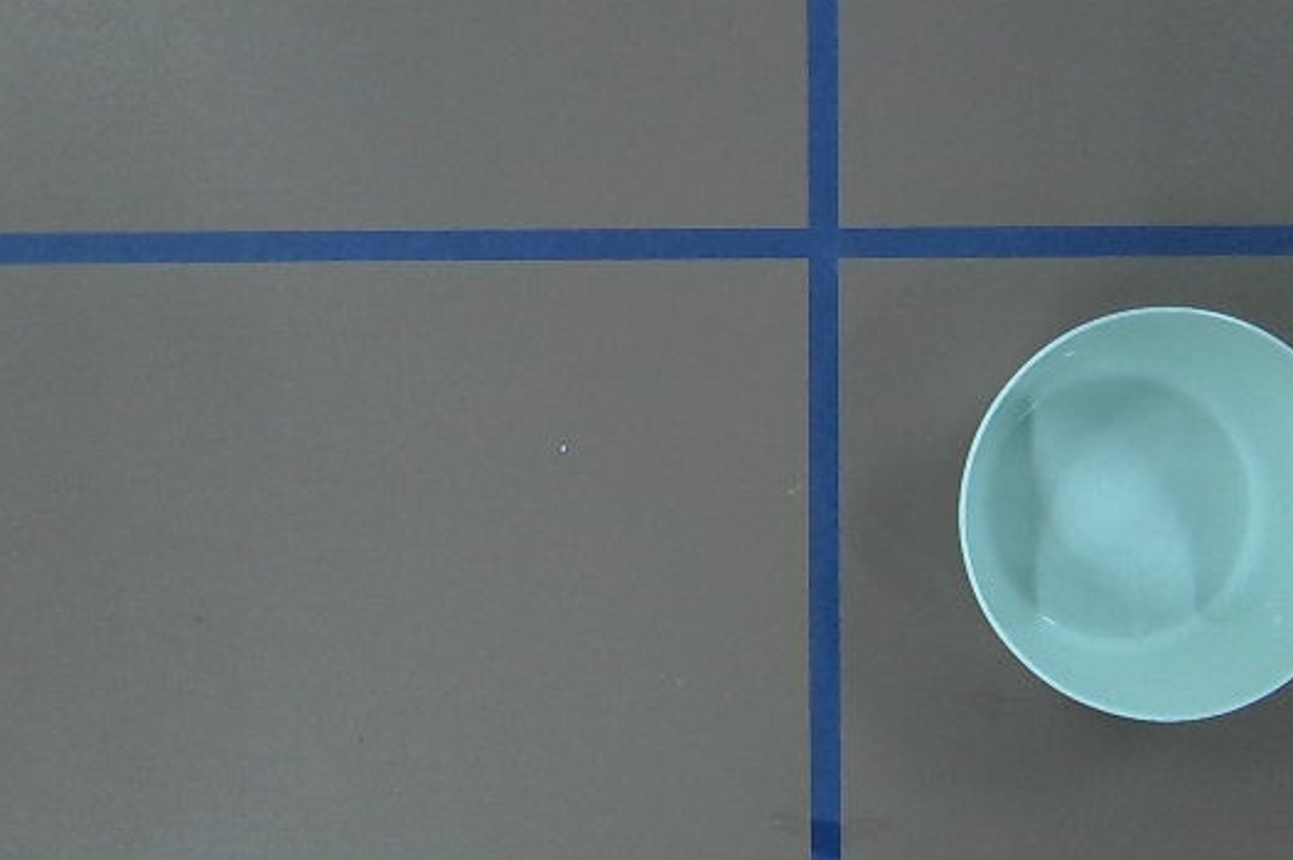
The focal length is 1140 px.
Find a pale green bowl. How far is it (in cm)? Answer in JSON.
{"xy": [1163, 509], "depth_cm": 38.0}
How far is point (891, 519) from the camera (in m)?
0.381
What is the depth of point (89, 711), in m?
0.382
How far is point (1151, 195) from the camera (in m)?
0.379
